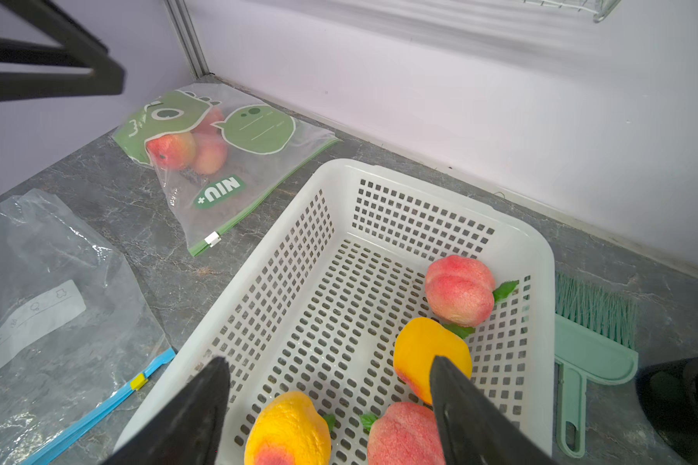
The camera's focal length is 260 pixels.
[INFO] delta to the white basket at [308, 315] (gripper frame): Left 2.6 cm, down 15.8 cm, forward 19.0 cm.
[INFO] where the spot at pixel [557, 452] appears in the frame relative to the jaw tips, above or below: Below.
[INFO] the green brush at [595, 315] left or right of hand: Right.
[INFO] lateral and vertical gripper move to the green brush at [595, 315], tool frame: Right 33.1 cm, down 15.0 cm.
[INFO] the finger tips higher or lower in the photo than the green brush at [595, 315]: Lower.
